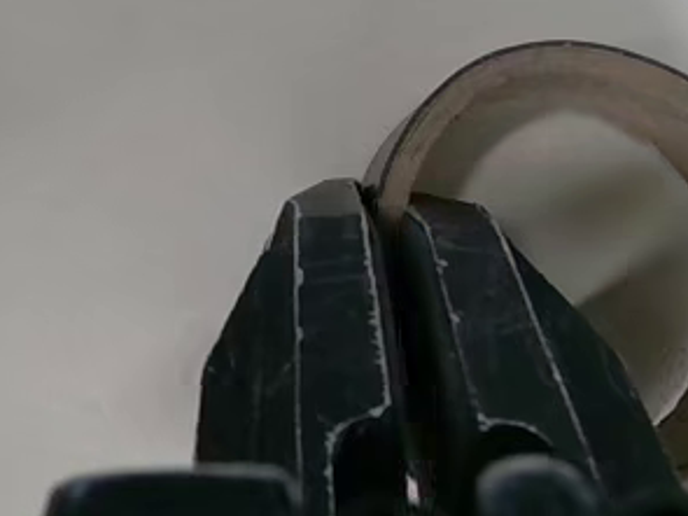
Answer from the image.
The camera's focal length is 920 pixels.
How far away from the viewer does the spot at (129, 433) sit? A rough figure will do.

roughly 11cm

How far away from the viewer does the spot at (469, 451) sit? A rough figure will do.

roughly 7cm

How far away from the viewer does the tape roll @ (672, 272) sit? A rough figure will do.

roughly 11cm

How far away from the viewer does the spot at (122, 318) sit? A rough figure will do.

roughly 11cm

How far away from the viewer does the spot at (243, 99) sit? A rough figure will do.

roughly 11cm

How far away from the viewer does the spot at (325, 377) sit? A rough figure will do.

roughly 7cm

